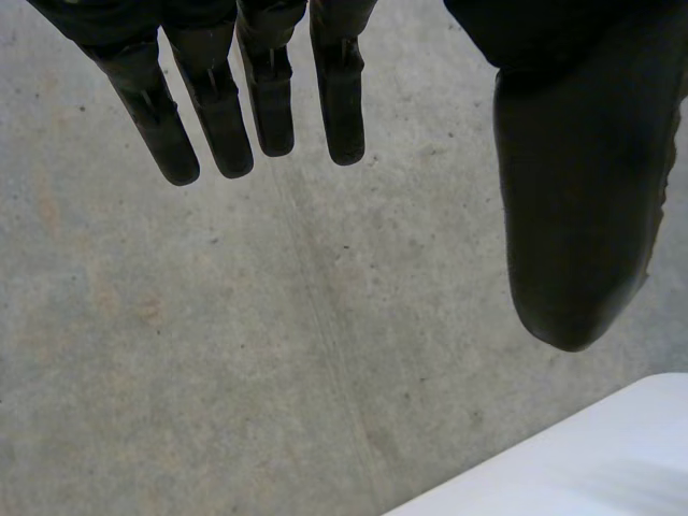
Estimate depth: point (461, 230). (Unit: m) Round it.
It's about 0.81 m away.

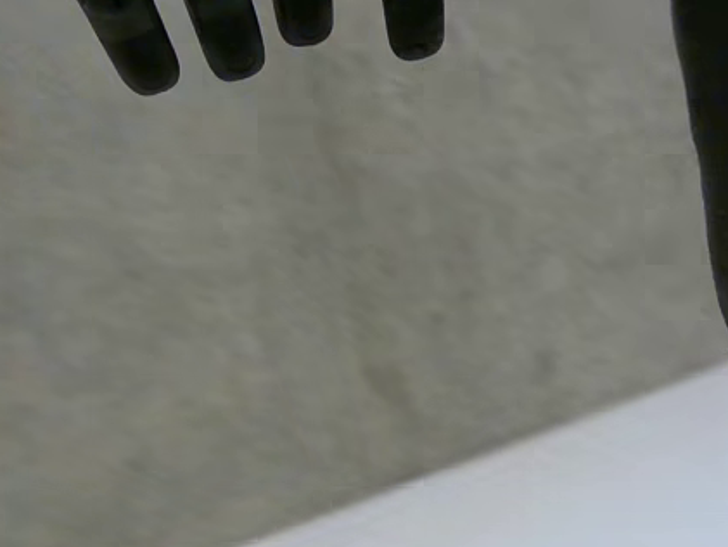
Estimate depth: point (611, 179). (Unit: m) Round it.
It's about 0.76 m away.

